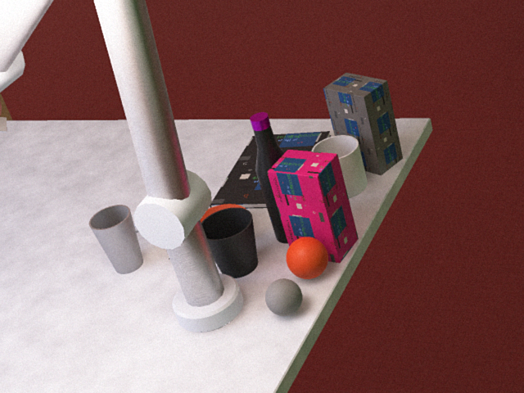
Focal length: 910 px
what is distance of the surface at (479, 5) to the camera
453 cm.

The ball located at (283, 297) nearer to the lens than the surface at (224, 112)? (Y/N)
Y

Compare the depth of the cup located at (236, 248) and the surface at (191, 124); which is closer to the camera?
Closer: the cup located at (236, 248)

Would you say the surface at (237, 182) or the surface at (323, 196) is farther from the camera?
The more distant is the surface at (237, 182).

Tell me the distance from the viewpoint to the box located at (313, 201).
It's roughly 141 cm from the lens.

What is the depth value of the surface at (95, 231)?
The surface at (95, 231) sits about 154 cm away.

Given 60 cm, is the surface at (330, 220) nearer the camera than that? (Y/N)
N

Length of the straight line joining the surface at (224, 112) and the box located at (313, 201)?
About 288 cm, straight-line.

